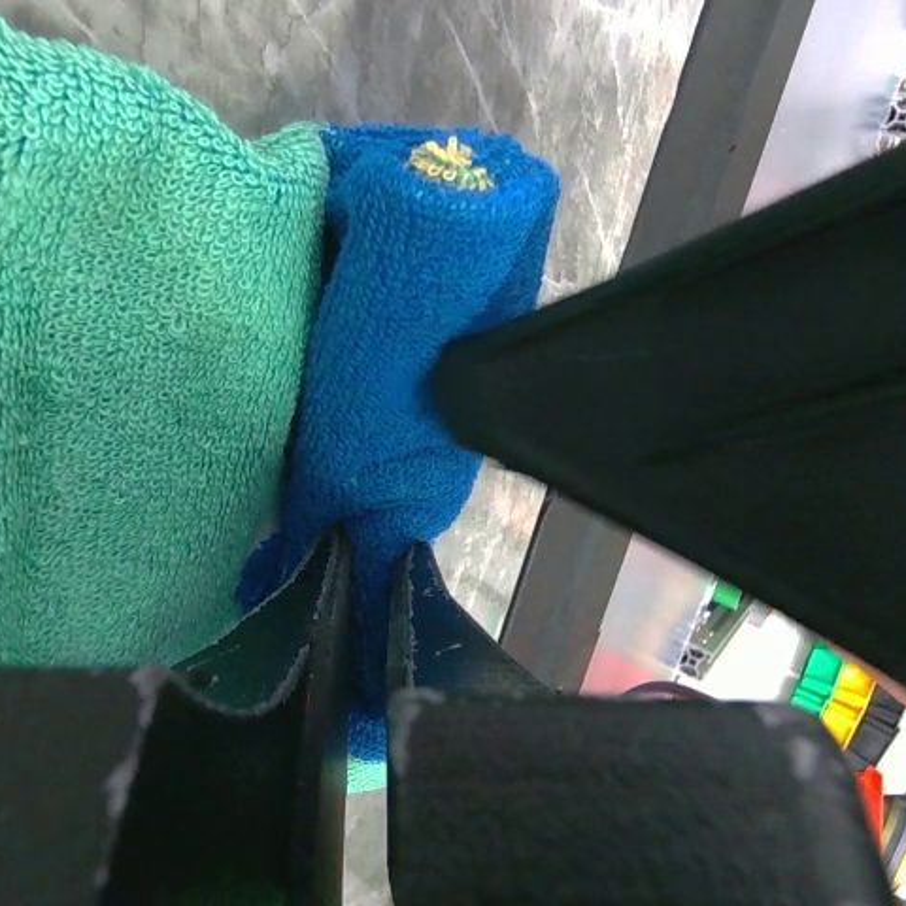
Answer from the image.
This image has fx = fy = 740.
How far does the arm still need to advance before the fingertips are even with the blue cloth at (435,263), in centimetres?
Roughly 0.7cm ahead of the tips.
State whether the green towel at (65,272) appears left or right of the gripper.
Pretty sure it's left.
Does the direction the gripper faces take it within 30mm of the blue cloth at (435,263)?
no
